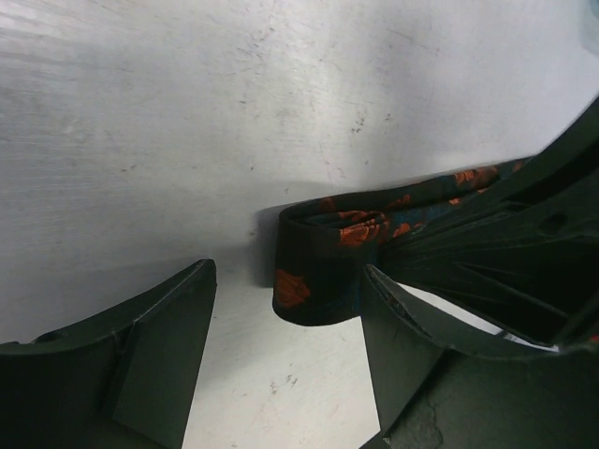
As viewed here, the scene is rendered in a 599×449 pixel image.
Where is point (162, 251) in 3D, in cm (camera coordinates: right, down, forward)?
(-5.0, 0.8, 13.6)

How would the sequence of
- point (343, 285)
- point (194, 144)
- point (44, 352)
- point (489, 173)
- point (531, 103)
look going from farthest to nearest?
1. point (531, 103)
2. point (489, 173)
3. point (343, 285)
4. point (194, 144)
5. point (44, 352)

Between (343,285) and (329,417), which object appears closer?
(343,285)

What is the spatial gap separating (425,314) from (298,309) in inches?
3.06

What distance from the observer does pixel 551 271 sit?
5.85 inches

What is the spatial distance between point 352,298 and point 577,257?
0.295 feet

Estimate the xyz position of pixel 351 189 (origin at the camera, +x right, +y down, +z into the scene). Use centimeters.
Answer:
(3.0, -2.2, 20.3)

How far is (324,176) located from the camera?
0.185 m

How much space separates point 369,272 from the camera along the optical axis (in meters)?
0.130

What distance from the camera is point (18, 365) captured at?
0.047 metres

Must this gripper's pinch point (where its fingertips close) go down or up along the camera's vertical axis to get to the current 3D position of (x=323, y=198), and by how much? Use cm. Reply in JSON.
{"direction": "up", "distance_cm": 3.2}

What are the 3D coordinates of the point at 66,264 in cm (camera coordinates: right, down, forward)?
(-7.2, 1.1, 11.4)

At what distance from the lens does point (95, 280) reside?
12.2 cm

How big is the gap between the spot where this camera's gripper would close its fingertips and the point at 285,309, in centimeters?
2.3

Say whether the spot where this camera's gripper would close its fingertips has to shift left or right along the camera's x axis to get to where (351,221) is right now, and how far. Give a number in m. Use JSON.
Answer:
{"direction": "right", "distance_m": 0.032}

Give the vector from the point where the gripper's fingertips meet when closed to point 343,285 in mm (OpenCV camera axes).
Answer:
(25, 8, 13)

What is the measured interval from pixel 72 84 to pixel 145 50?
0.024 m

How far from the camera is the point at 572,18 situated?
1.215 feet

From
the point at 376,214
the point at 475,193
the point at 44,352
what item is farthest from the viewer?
the point at 475,193

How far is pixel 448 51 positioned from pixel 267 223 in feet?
0.549

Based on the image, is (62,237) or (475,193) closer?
(62,237)

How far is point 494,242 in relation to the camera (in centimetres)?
14.8

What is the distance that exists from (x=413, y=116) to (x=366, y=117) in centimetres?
4.7

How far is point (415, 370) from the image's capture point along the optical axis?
7.7cm

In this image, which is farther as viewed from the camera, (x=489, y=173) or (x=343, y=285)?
(x=489, y=173)

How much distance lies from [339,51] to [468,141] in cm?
16.7

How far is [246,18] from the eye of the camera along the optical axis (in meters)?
0.132
